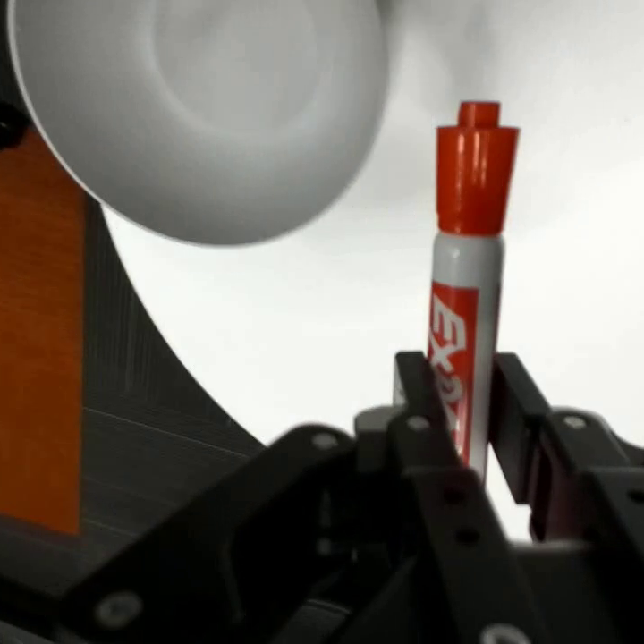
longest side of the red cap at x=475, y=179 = 1.1 in.
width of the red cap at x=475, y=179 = 0.6 in.
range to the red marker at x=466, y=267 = 5.9 in.
